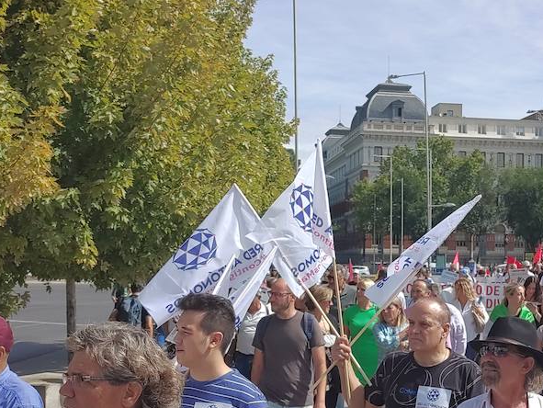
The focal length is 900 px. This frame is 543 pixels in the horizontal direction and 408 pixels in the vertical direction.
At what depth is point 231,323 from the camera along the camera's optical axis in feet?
12.5

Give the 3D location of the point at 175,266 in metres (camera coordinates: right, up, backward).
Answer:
(-0.62, -0.41, -6.05)

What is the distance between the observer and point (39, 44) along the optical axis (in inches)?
316

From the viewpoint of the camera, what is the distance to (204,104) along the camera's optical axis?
1008 cm

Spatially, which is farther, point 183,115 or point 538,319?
point 538,319

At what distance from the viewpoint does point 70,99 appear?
816 centimetres

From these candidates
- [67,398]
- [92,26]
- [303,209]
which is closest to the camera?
[67,398]

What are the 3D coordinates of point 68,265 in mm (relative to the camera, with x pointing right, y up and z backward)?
(-1872, -583, -8713)

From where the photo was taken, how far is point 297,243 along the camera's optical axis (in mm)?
6497

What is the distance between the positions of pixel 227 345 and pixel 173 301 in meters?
2.10

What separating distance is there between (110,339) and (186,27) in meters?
6.92

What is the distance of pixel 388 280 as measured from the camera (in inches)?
296

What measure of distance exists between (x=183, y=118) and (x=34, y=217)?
1.78 metres

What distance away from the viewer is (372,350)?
30.3ft

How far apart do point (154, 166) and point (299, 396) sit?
120 inches

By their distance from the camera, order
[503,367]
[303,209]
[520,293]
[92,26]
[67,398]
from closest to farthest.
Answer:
[67,398], [503,367], [303,209], [92,26], [520,293]

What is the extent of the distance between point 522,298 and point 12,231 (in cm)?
549

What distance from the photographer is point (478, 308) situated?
10.4 metres

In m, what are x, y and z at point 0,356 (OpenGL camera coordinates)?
(-1.19, -0.68, -4.16)

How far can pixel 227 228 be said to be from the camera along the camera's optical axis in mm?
6345

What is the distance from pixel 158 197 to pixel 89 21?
73.6 inches

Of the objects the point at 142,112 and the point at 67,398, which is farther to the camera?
the point at 142,112
